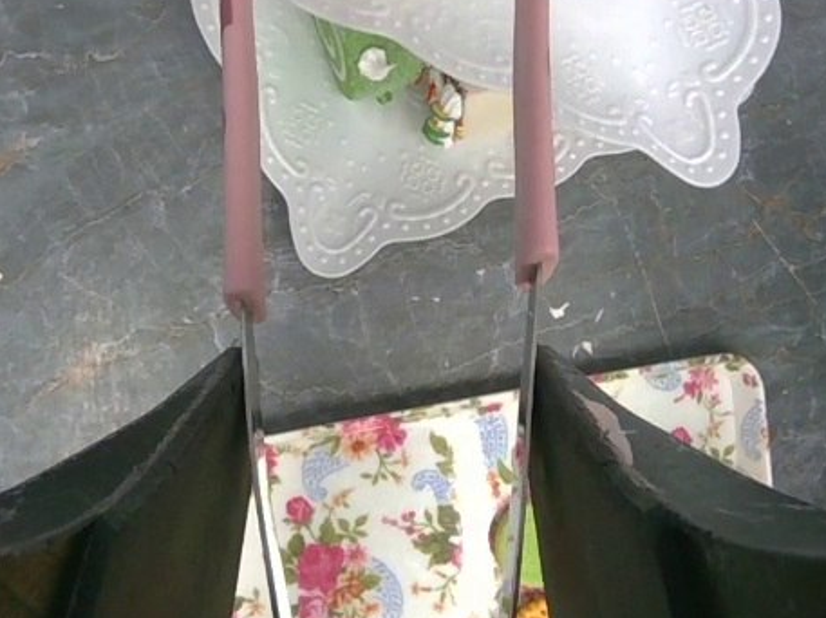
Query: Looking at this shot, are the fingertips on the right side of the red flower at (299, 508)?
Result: Yes
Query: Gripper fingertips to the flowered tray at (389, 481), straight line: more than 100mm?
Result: Yes
